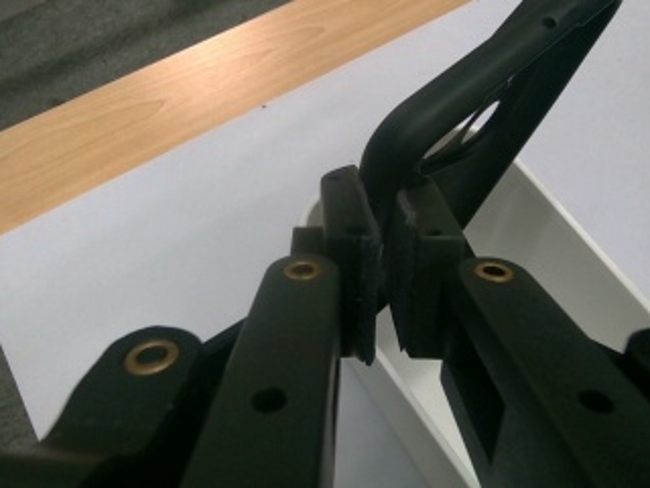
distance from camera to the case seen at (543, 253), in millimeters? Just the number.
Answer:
191
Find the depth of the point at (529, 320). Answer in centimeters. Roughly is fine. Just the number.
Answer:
6
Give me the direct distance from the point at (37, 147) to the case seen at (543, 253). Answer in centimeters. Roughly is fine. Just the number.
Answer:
34
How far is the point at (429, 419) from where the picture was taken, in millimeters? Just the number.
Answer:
139
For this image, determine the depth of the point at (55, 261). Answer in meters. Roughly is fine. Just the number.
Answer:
0.27
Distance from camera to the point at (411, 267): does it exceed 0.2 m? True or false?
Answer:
False.
